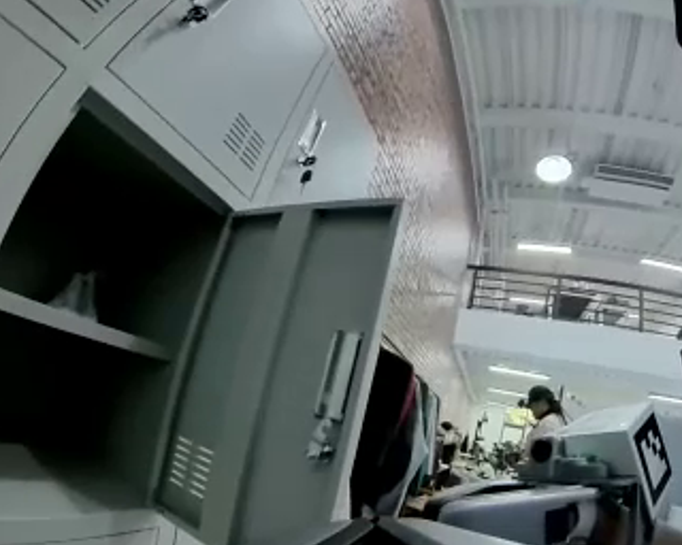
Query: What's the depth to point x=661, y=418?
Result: 0.15m
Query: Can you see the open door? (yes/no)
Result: Yes
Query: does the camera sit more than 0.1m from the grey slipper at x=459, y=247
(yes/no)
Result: This image doesn't seem to have a grey slipper in it.
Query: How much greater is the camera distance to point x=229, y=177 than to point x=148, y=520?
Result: 0.17m
